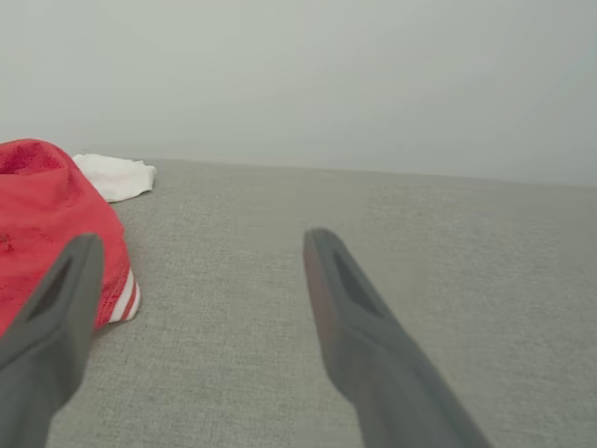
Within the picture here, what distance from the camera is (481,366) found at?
0.923 ft

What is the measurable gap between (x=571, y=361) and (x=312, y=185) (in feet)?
0.826

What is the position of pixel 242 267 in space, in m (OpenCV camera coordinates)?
(-0.039, 0.029, 0.343)

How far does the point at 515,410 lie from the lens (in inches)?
10.23

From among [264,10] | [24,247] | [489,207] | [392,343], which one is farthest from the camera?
[264,10]

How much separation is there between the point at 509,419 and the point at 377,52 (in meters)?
0.488

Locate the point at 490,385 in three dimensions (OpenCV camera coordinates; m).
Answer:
(0.096, 0.081, 0.271)

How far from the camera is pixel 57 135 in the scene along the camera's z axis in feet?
2.318

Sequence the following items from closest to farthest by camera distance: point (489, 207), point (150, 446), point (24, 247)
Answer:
1. point (150, 446)
2. point (24, 247)
3. point (489, 207)

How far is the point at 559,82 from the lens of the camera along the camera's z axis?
0.650 m

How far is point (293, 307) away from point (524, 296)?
14.5 centimetres

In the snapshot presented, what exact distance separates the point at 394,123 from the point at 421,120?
1.32 inches

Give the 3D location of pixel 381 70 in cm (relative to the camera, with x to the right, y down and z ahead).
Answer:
(10.2, -19.2, 64.7)

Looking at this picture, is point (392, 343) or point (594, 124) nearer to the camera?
point (392, 343)

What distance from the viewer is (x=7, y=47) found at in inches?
25.41

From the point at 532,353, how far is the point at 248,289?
16.2 cm

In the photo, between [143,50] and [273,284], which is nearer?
[273,284]

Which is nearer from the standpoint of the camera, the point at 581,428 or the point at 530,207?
the point at 581,428

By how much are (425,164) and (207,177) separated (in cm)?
34.0

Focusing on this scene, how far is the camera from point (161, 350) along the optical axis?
0.273 meters

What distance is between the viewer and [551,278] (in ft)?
1.162

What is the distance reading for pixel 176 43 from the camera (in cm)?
63.8

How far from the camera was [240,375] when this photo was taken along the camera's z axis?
10.34 inches
